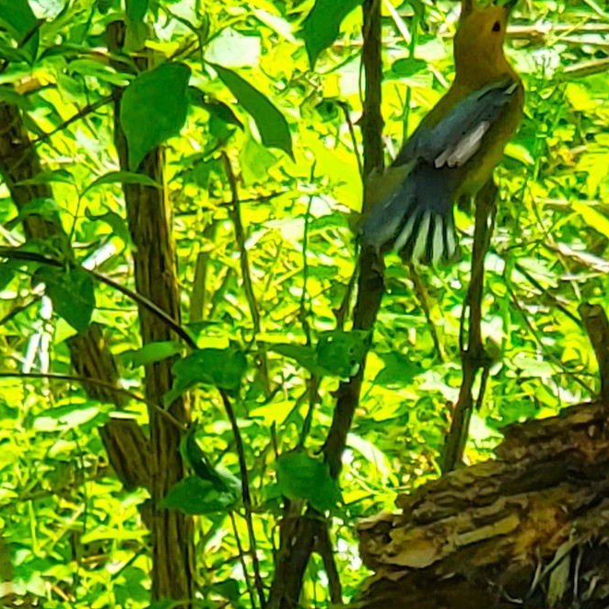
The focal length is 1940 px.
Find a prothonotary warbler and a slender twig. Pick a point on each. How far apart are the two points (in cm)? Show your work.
Prothonotary warbler: at (447, 148), depth ≈ 90.2 cm
Slender twig: at (472, 332), depth ≈ 90.9 cm
Offset across the image ≈ 8.6 cm
Depth offset = 90.9 - 90.2 = 0.7 cm
Total distance = √(offset across the image² + depth offset²) = √(8.6² + 0.7²) = 8.6 cm
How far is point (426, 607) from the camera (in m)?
0.77
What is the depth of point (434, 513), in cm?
76.4
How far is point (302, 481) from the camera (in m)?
0.85
